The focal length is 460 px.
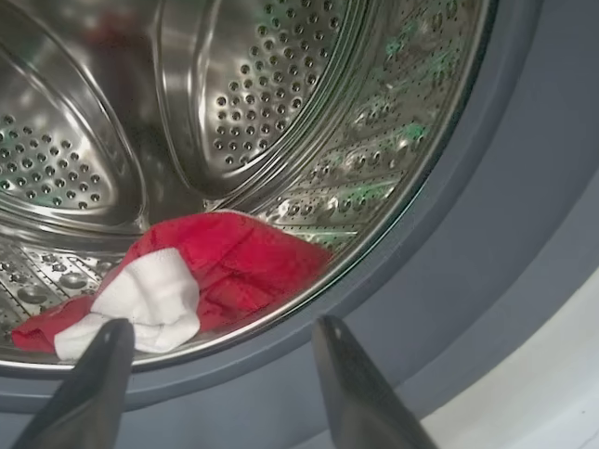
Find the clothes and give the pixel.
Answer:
[235,287]

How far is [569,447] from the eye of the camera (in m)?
0.198

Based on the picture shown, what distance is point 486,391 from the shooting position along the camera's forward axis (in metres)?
0.167

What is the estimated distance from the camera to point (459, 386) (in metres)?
0.167

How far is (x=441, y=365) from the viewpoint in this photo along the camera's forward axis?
17.3cm
